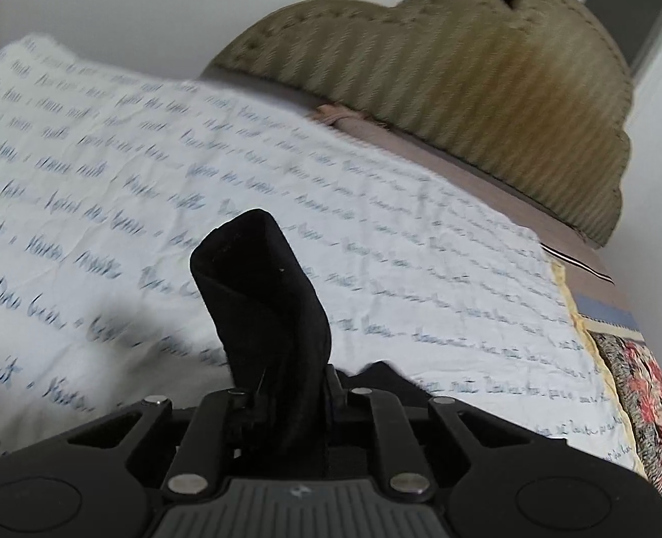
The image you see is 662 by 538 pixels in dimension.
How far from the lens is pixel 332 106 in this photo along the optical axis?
1024 millimetres

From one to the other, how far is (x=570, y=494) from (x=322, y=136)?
69.5cm

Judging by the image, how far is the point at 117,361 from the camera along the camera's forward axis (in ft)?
0.84

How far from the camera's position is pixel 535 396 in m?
0.49

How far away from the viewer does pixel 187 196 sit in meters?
0.42

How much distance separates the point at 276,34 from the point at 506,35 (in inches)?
27.23

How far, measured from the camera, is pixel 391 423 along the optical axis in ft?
0.26

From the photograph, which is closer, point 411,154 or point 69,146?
point 69,146

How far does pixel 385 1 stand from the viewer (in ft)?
2.79

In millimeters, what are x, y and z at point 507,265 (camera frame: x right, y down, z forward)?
(370, -10, 734)

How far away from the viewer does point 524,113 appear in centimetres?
112.6

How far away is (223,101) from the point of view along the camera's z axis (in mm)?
594

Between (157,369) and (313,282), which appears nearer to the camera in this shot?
(157,369)

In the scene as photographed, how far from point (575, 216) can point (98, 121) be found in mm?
1910

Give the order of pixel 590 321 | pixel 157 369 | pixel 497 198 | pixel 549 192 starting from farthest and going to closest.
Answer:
pixel 549 192 → pixel 497 198 → pixel 590 321 → pixel 157 369

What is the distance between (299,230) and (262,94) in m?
0.66

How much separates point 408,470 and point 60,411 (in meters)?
0.26

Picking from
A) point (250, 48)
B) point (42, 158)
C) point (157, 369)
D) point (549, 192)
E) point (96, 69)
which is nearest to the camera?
point (157, 369)

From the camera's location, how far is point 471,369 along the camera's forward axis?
1.490ft

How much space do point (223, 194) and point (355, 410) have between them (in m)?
0.40

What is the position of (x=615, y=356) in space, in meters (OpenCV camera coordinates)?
(0.841, 0.240, 0.856)

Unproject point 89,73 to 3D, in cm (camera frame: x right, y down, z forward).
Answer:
(-40.2, -34.2, 48.7)

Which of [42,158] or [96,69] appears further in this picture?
[96,69]
